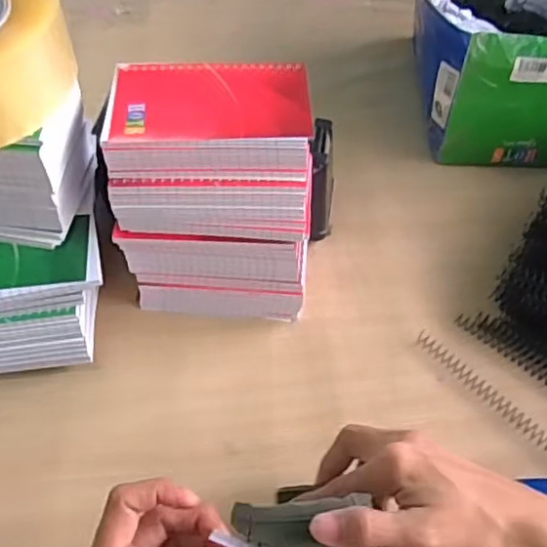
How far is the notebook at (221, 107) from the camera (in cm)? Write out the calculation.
Endpoints: (110, 101), (311, 101)
Real size: about 13.3 cm
Size in the image = 311 - 110 = 201 px
Focal length: about 630 px
Distance from the camera = focal length * real size / size in the image = 630 * 13.3 / 201 = 41.7 cm
